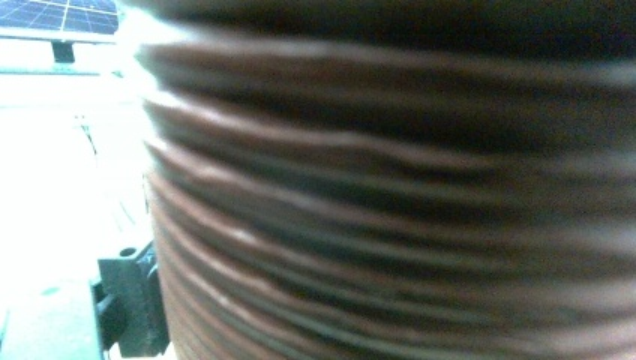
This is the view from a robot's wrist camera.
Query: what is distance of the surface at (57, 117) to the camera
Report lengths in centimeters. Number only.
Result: 117.8
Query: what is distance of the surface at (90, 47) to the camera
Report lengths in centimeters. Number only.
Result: 143.6
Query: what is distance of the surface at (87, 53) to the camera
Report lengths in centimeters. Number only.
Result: 141.5
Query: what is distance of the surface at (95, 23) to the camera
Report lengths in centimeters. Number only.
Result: 141.8
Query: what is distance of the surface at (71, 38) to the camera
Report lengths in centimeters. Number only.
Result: 137.0
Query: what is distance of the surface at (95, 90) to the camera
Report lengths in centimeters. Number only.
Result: 131.4
